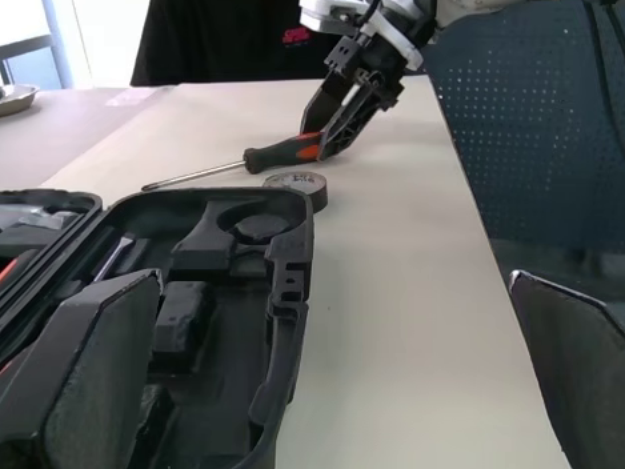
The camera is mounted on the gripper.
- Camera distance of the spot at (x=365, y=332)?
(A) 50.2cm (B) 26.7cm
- (B) 26.7cm
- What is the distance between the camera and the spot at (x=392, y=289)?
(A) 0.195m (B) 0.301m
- (B) 0.301m
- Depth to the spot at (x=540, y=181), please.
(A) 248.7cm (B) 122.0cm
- (B) 122.0cm
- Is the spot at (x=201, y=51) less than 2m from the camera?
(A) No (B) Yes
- (B) Yes
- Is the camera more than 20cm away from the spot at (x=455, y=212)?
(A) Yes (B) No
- (A) Yes
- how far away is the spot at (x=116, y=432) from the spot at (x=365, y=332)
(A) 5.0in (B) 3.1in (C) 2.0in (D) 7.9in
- (D) 7.9in
